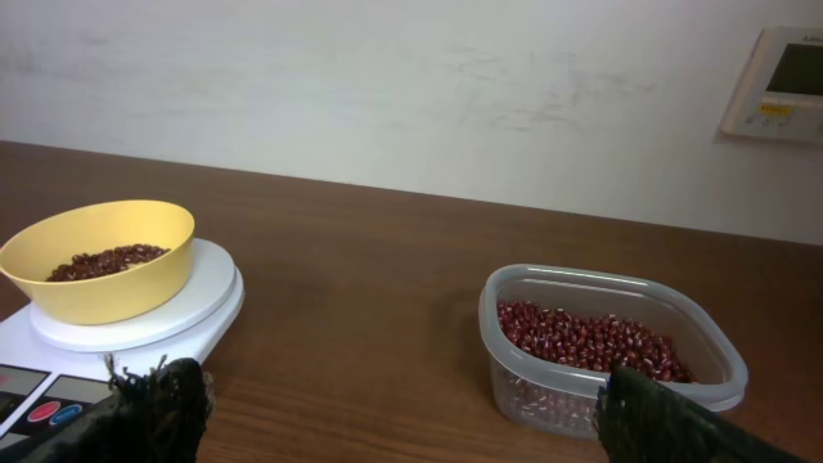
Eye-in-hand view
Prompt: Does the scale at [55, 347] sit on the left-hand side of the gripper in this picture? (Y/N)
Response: Y

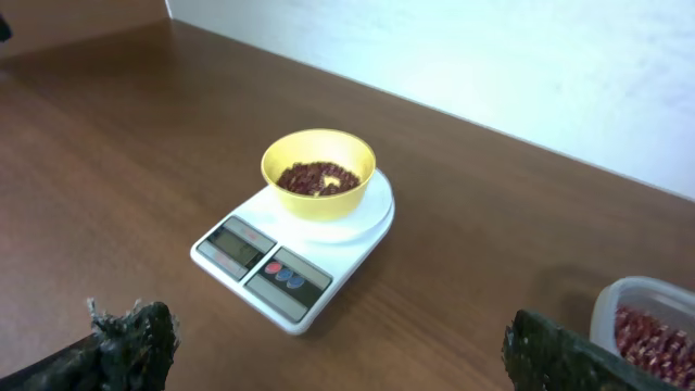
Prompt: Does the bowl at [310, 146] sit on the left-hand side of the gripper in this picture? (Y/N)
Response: Y

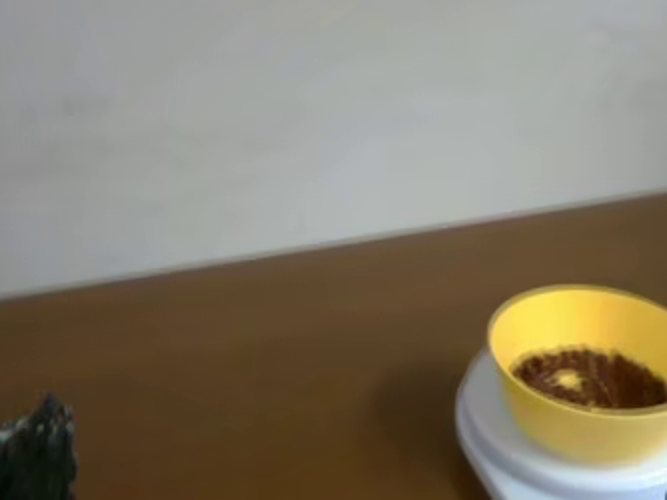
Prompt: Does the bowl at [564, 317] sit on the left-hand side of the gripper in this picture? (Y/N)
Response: N

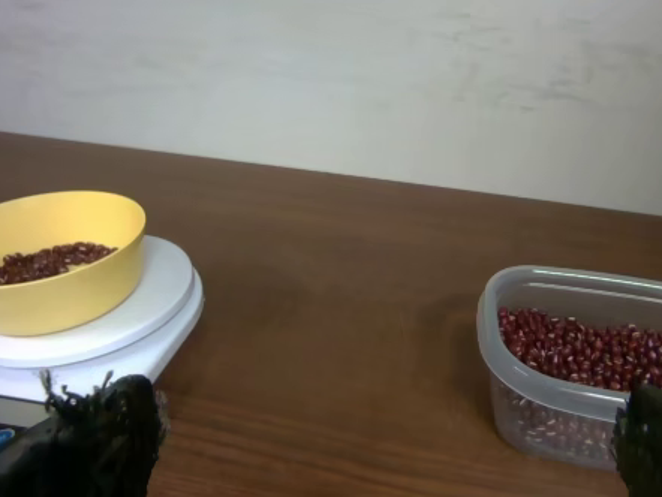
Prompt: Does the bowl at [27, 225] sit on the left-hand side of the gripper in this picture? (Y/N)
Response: Y

